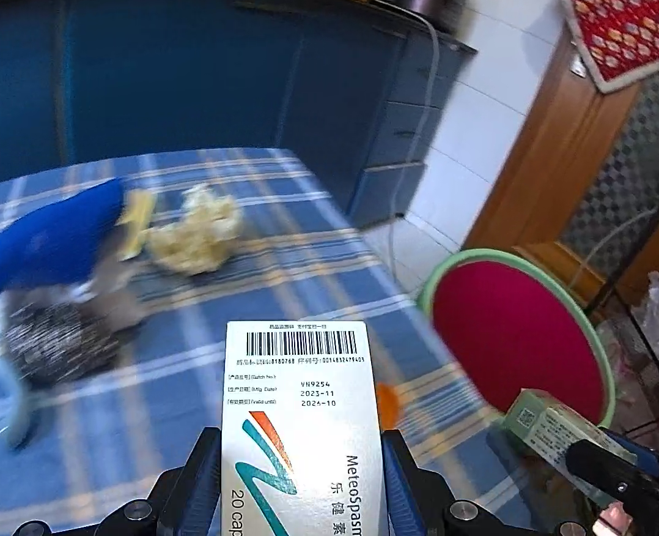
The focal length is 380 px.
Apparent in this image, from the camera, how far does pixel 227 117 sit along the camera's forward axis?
697 mm

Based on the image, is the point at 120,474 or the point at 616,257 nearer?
the point at 120,474

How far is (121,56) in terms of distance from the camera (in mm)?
460

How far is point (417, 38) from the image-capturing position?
923 mm

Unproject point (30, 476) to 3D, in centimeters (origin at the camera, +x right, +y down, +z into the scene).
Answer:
(-14.8, 9.5, 12.1)

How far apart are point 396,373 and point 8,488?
0.776ft

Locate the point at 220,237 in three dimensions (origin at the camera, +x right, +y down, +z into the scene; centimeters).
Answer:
(-6.9, -2.1, 23.6)

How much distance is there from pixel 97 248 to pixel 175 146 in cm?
58.1

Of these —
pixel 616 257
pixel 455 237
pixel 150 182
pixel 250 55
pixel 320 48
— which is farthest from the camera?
pixel 455 237

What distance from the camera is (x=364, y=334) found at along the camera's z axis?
0.128 meters

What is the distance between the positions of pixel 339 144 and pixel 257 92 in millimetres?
350

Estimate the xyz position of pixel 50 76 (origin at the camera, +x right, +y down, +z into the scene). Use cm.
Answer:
(-39.2, -31.0, 39.0)

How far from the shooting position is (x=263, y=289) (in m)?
0.259

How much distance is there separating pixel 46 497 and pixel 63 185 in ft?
1.014

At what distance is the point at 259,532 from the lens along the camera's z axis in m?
0.083

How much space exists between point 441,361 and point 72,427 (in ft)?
0.764

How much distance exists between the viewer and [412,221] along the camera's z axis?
1569 mm

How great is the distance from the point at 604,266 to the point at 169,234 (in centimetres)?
131.7

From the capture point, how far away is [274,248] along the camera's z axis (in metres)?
0.298

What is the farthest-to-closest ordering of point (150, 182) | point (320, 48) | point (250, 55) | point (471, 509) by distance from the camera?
point (320, 48) → point (250, 55) → point (150, 182) → point (471, 509)

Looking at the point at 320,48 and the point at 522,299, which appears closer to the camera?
the point at 522,299

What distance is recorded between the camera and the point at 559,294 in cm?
40.3

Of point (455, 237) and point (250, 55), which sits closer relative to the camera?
point (250, 55)
